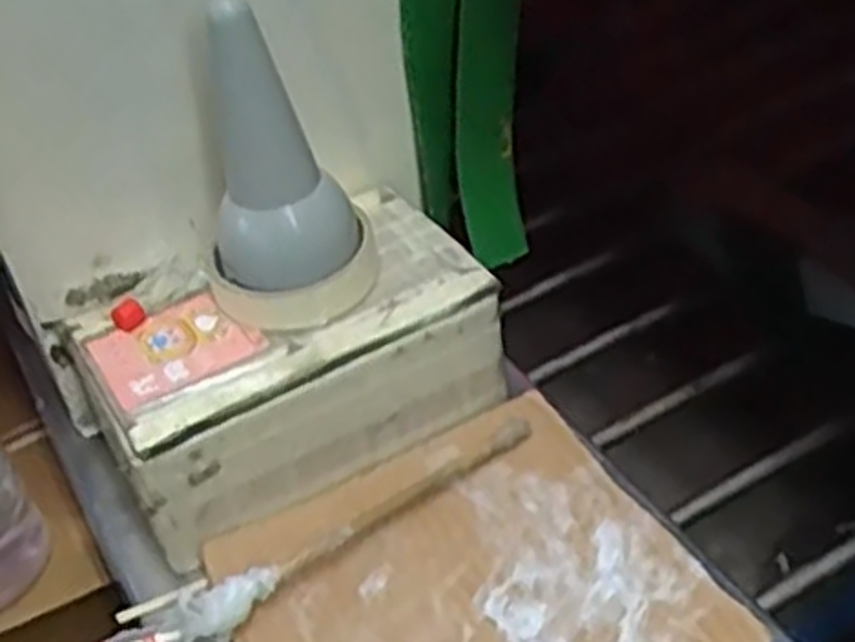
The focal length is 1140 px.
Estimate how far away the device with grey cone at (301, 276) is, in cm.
56.2
